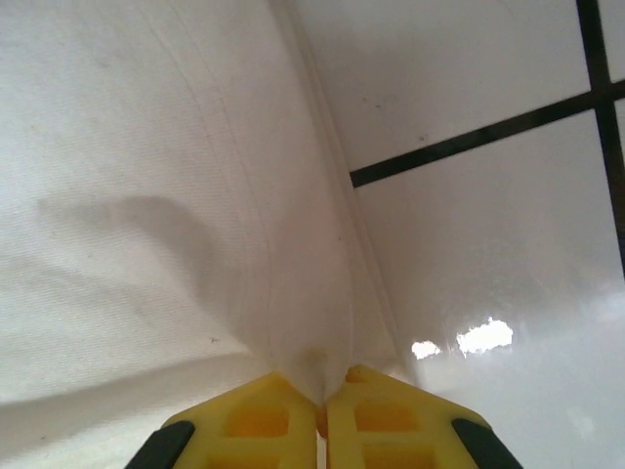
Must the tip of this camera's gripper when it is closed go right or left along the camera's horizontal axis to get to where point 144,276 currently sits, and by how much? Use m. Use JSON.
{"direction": "left", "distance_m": 0.044}

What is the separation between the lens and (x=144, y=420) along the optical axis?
0.356ft

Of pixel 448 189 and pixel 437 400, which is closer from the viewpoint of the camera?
pixel 437 400

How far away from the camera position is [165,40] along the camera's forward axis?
0.084m

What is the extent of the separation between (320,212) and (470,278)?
0.040 meters

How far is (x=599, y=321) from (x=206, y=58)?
0.112 meters

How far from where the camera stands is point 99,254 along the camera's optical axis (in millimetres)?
96

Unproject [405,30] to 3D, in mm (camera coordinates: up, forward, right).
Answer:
(44, 82, 20)

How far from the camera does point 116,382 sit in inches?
4.12

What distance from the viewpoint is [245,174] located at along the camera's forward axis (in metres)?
0.090

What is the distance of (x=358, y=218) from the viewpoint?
3.66 inches

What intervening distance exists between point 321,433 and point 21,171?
9.1 cm

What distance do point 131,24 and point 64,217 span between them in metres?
0.048

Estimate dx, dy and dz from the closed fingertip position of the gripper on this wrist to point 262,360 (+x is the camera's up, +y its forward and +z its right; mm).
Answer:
(3, 7, -15)

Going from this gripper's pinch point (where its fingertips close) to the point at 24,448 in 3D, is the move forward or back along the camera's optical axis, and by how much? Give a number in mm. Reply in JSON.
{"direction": "forward", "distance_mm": 20}

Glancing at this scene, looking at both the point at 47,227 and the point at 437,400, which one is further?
the point at 47,227

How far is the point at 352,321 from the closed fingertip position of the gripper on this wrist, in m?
0.016

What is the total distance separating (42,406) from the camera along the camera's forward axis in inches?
4.23

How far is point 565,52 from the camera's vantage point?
79 mm

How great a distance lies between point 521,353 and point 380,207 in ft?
0.173

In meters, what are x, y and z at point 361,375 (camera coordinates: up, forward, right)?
(-0.028, 0.080, 0.010)

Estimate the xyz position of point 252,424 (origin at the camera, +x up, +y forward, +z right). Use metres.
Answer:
(-0.035, 0.071, -0.011)

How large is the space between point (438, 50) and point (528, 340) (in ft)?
0.240

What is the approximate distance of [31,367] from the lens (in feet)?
0.340

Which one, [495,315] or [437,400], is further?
[495,315]
